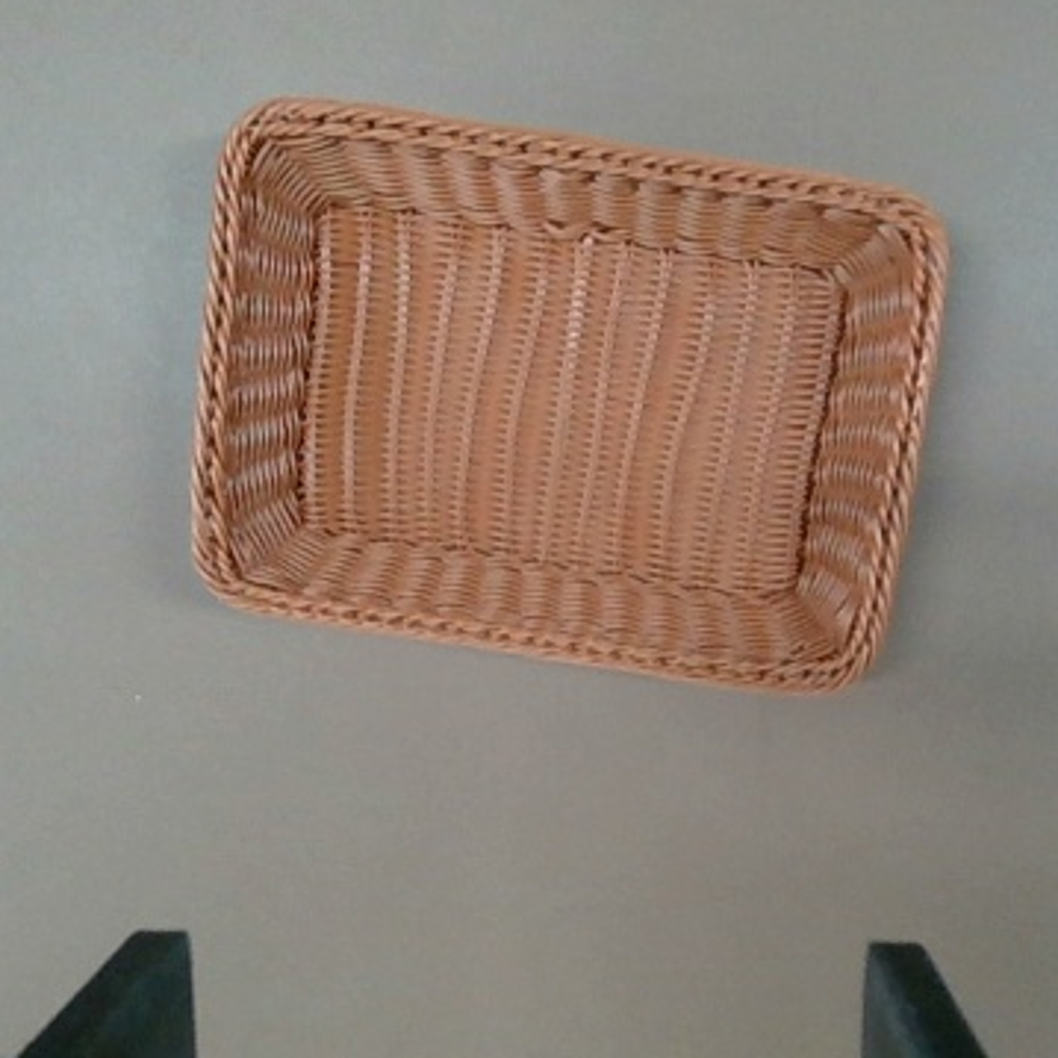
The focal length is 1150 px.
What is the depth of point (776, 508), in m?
0.606
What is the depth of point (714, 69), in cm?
57.4
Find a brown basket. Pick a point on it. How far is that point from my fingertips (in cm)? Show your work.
Where the fingertips would meet: pixel (530, 1004), depth ~ 16.4 cm
Brown basket: pixel (570, 396), depth ~ 59.9 cm
Forward = object depth - fingertip depth = 59.9 - 16.4 = 43.5 cm
Right of the fingertips ~ -0.6 cm
Down from the fingertips ~ -15.4 cm
Straight-line distance = sqrt(forward**2 + right**2 + down**2) = sqrt(43.5**2 + (-0.6)**2 + (-15.4)**2) = 46.1 cm
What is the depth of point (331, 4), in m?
0.572
